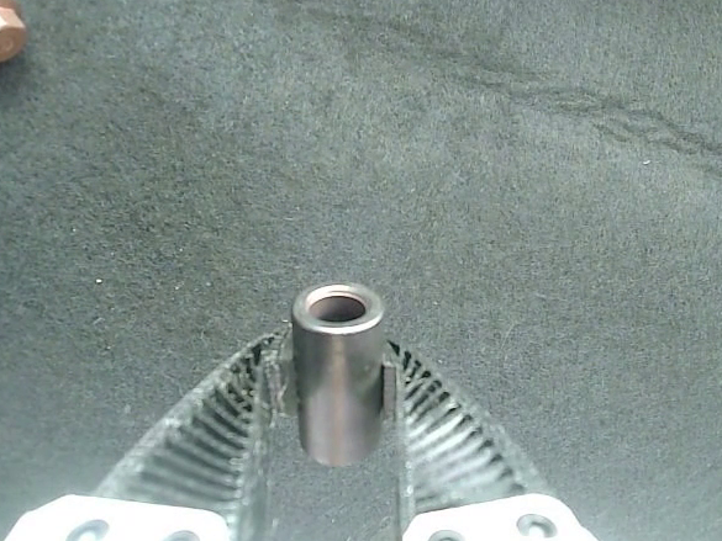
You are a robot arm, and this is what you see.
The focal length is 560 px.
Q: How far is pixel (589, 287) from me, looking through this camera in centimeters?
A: Maybe 21.6 centimetres.
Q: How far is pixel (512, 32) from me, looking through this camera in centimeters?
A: Maybe 21.2 centimetres.
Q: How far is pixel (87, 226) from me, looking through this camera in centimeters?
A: Maybe 16.4 centimetres.
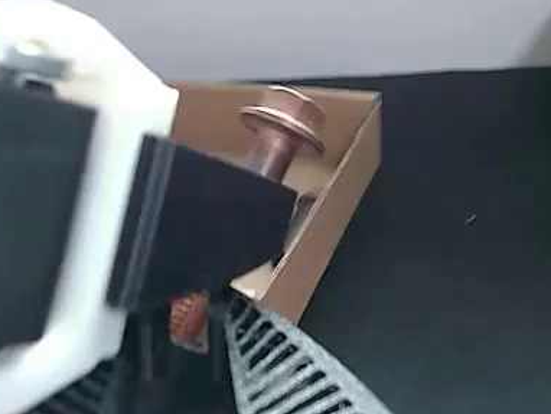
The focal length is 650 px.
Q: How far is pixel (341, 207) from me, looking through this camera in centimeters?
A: Maybe 31.5 centimetres.
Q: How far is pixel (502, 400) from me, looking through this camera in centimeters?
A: Maybe 24.0 centimetres.
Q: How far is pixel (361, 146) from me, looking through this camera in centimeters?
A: Maybe 33.0 centimetres.
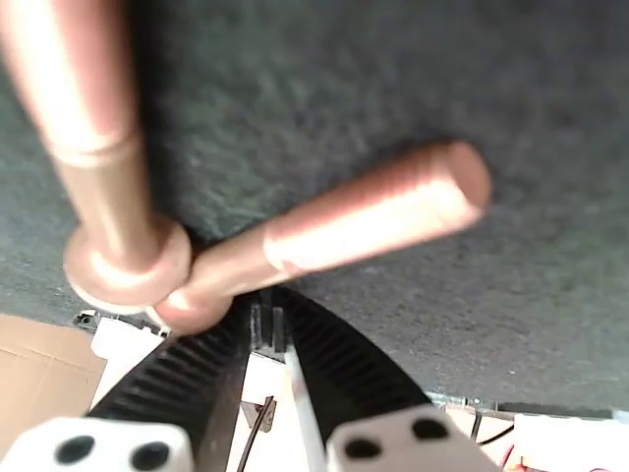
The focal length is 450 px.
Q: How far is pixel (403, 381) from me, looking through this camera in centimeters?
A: Maybe 9.1 centimetres.
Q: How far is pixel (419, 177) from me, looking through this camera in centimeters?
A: Maybe 5.3 centimetres.
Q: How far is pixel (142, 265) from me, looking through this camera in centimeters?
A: Maybe 8.1 centimetres.
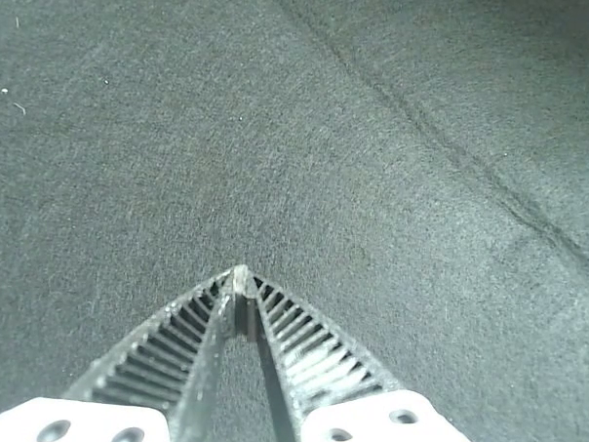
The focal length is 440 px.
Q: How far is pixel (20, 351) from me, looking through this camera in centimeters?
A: Maybe 16.2 centimetres.
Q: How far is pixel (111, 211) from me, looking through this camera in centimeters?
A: Maybe 18.8 centimetres.
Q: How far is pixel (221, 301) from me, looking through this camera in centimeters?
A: Maybe 11.3 centimetres.
